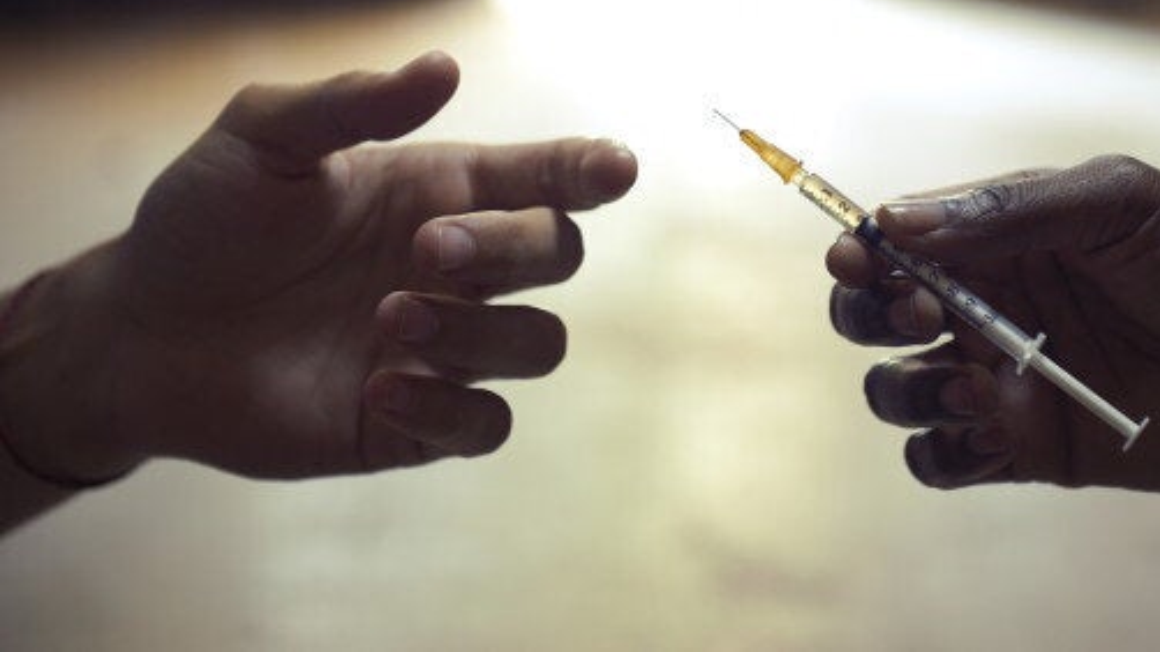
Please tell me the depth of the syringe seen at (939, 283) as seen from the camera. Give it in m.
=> About 0.468 m.
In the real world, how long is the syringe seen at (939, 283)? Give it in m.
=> I'd guess 0.130 m.
